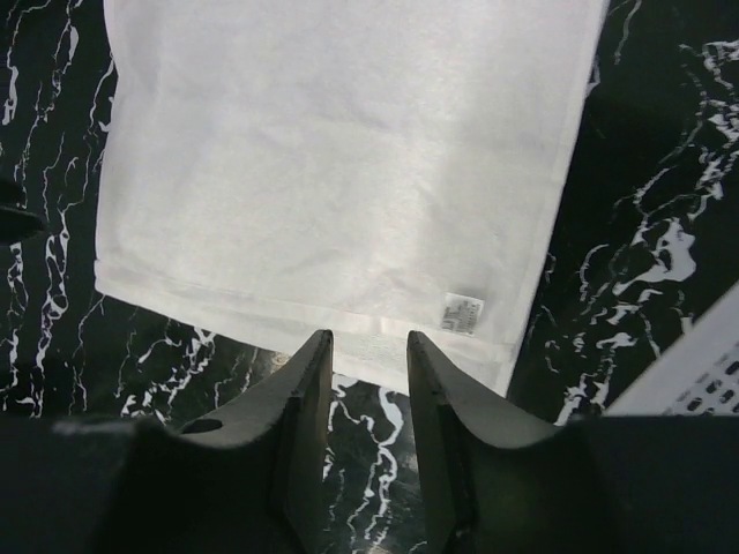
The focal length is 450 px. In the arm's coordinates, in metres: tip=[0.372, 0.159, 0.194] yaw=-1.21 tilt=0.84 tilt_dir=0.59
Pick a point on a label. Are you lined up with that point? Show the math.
Label: at (463, 313)
Where the gripper would land if lowered vertically: (436, 293)
Gap right in the image ≈ 0.018 m
Gap up in the image ≈ -0.013 m
Image right, in the arm's axes = (cos(yaw), sin(yaw)) = (cos(-1.21), sin(-1.21)) = (0.353, -0.936)
Image up, in the arm's axes = (-sin(yaw), cos(yaw)) = (0.936, 0.353)
Move = gap right × image right + gap up × image up = 0.018 × (0.353, -0.936) + (-0.013) × (0.936, 0.353) = (-0.006, -0.021) m
New position = tip + move = (0.372, 0.159) + (-0.006, -0.021) = (0.366, 0.138) m
Distance to move = √((-0.006)² + (-0.021)²) = 0.022 m
Lined up (within 0.02 m)? 0.022 ≥ 0.02, so no
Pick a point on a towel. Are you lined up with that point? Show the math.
Towel: at (335, 173)
Where the gripper would land if lowered vertically: (436, 293)
Gap right in the image ≈ -0.074 m
Gap up in the image ≈ 0.089 m
Image right, in the arm's axes = (cos(yaw), sin(yaw)) = (cos(-1.21), sin(-1.21)) = (0.353, -0.936)
Image up, in the arm's axes = (-sin(yaw), cos(yaw)) = (0.936, 0.353)
Move = gap right × image right + gap up × image up = -0.074 × (0.353, -0.936) + 0.089 × (0.936, 0.353) = (0.057, 0.101) m
New position = tip + move = (0.372, 0.159) + (0.057, 0.101) = (0.429, 0.260) m
Distance to move = √(0.057² + 0.101²) = 0.116 m
Lined up (within 0.02 m)? 0.116 ≥ 0.02, so no
